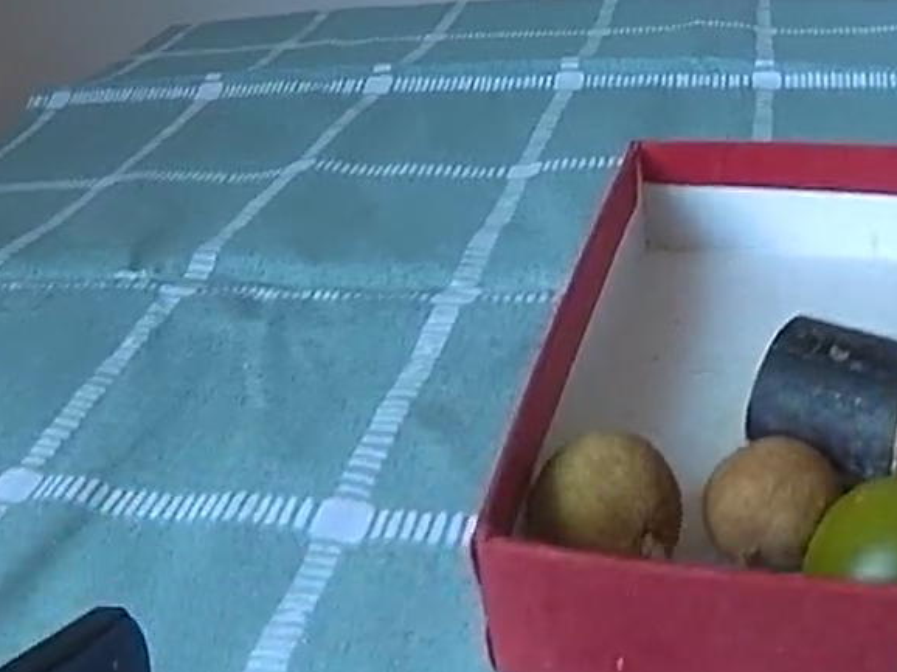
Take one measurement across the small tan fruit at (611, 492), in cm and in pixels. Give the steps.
True span ≈ 2.8 cm
Edge pixels: (534, 483), (681, 501)
Apparent span = sqrt((681 - 534)^2 + (501 - 483)^2) = 148 px
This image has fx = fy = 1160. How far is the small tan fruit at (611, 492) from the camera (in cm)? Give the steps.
Depth = focal length * true span / apparent span = 1160 * 2.8 / 148 = 21.9 cm
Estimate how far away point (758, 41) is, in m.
0.565
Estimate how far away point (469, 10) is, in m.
0.663
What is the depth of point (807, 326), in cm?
23.5
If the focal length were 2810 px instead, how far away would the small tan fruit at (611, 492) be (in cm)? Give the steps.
Depth = focal length * true span / apparent span = 2810 * 2.8 / 148 = 53.2 cm
